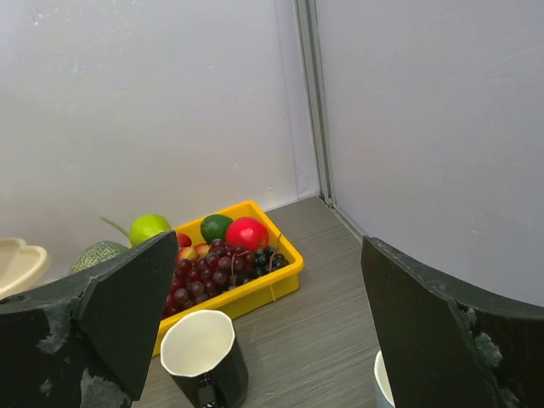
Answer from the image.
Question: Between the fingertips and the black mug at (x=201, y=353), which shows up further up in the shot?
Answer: the fingertips

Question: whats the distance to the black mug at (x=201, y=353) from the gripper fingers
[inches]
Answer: 10.9

